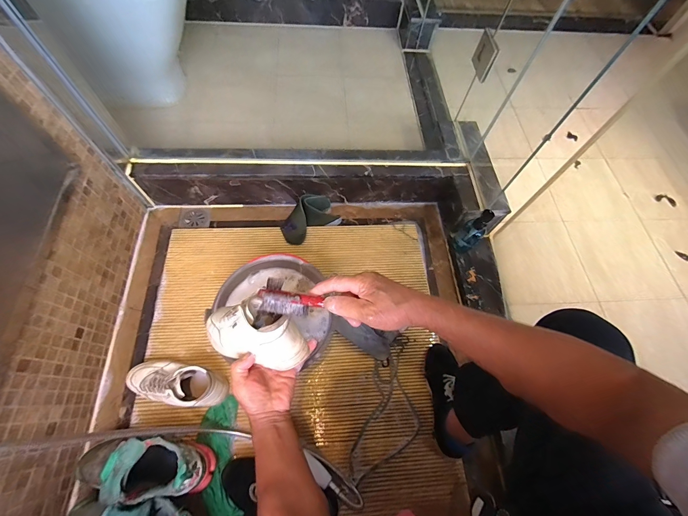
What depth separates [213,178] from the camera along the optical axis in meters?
0.918

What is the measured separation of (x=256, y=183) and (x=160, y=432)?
70.1 cm

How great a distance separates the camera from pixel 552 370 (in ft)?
1.109

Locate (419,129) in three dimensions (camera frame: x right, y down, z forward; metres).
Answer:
(0.314, -0.536, 1.239)

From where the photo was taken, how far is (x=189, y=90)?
1265 mm

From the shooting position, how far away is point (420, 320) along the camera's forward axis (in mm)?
385

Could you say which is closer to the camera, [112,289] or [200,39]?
[112,289]

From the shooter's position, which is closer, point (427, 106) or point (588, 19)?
point (427, 106)

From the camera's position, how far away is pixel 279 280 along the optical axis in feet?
1.461

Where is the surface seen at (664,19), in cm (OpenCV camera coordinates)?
(168.5, -125.2, 156.7)

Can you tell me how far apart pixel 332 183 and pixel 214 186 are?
1.244 ft

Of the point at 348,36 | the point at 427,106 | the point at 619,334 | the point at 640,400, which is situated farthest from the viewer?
the point at 348,36

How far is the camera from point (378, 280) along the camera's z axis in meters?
0.403

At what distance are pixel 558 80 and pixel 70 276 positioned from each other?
6.334 ft

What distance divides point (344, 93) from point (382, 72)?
0.764 feet

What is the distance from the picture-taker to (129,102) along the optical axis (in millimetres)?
1114

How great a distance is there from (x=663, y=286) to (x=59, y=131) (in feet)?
5.911

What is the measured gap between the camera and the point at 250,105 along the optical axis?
127.3 cm

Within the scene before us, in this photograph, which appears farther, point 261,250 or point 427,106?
point 427,106

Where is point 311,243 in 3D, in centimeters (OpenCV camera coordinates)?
(-10.5, -4.8, 97.2)

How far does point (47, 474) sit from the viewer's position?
63.8 cm

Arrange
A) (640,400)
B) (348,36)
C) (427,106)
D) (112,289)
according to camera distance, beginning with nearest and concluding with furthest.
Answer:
1. (640,400)
2. (112,289)
3. (427,106)
4. (348,36)

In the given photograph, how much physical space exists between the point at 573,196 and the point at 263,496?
131.8 centimetres
